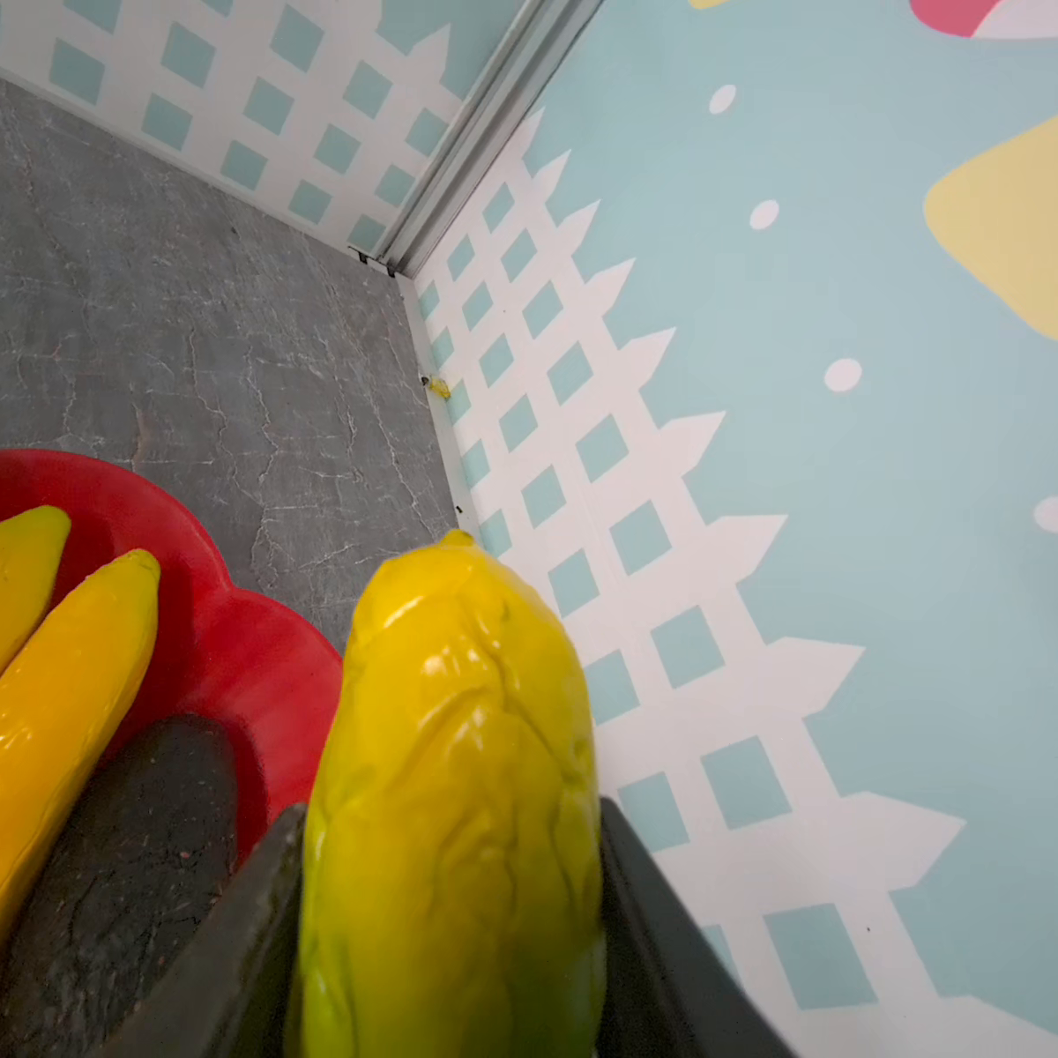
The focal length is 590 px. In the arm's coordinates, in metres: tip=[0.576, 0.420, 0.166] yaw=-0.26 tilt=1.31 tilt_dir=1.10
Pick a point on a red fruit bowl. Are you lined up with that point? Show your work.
Red fruit bowl: pixel (242, 663)
Where the gripper would land, going straight down: (441, 843)
Offset right in the image ≈ -0.005 m
Offset up in the image ≈ 0.077 m
Image right, in the arm's axes = (cos(yaw), sin(yaw)) = (cos(-0.26), sin(-0.26)) = (0.966, -0.257)
Image up, in the arm's axes = (-sin(yaw), cos(yaw)) = (0.257, 0.966)
Move = offset right · image right + offset up · image up = -0.005 · (0.966, -0.257) + 0.077 · (0.257, 0.966) = (0.015, 0.076) m
New position = tip + move = (0.576, 0.420) + (0.015, 0.076) = (0.591, 0.496) m
Length of the move = √(0.015² + 0.076²) = 0.077 m
Lined up (within 0.02 m)? 0.077 ≥ 0.02, so no
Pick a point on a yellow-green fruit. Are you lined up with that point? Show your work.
Yellow-green fruit: pixel (453, 875)
Where the gripper would land, going straight down: (441, 843)
Offset right in the image ≈ -0.016 m, ignoring height (the point only appears right of the landing spot because of the viewpoint)
Offset up in the image ≈ -0.011 m
Image right, in the arm's axes = (cos(yaw), sin(yaw)) = (cos(-0.26), sin(-0.26)) = (0.966, -0.257)
Image up, in the arm's axes = (-sin(yaw), cos(yaw)) = (0.257, 0.966)
Move = offset right · image right + offset up · image up = -0.016 · (0.966, -0.257) + (-0.011) · (0.257, 0.966) = (-0.018, -0.007) m
New position = tip + move = (0.576, 0.420) + (-0.018, -0.007) = (0.558, 0.413) m
Length of the move = √((-0.018)² + (-0.007)²) = 0.019 m
Lined up (within 0.02 m)? 0.019 < 0.02, so yes
